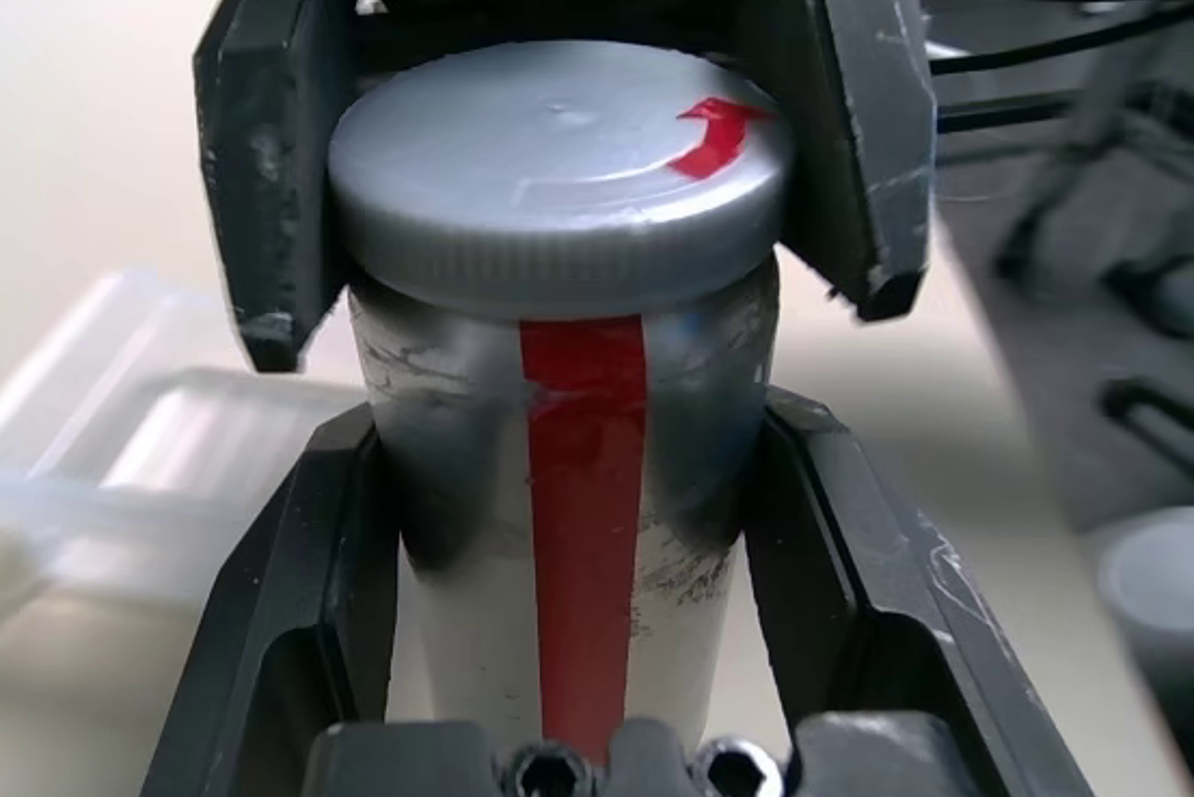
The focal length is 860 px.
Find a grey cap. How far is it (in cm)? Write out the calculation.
Position in the image: (558, 178)
Endpoints: (331, 180), (784, 180)
Apparent size = 784 - 331 = 453 px
Actual size ≈ 4.6 cm
Distance from the camera = focal length × actual size / apparent size = 860 × 4.6 / 453 = 8.7 cm
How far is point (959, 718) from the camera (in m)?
0.071
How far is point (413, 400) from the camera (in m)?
0.095
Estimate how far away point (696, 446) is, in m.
0.095
